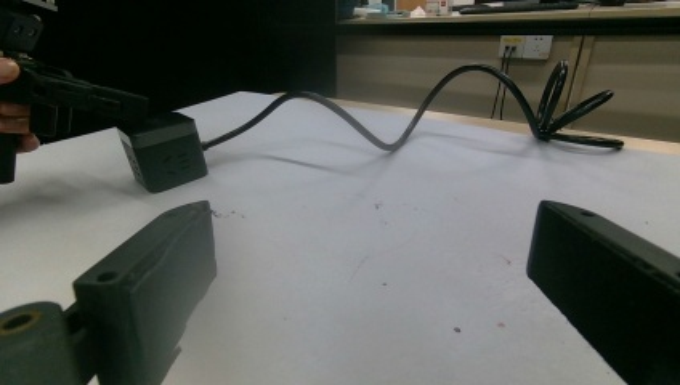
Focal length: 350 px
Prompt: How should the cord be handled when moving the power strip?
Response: Move it gently, without yanking or snagging it.

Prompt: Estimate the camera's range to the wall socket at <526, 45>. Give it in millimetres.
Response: 1259 millimeters

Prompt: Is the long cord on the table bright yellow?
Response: No, it's black.

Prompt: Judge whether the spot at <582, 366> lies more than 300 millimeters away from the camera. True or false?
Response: False

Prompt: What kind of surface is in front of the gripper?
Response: It is a flat, white tabletop with a few small dark specks on it.

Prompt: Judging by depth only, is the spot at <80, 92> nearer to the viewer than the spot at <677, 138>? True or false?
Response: True

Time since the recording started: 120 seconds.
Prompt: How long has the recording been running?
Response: 120 seconds

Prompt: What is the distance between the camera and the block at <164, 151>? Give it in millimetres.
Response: 311 millimeters

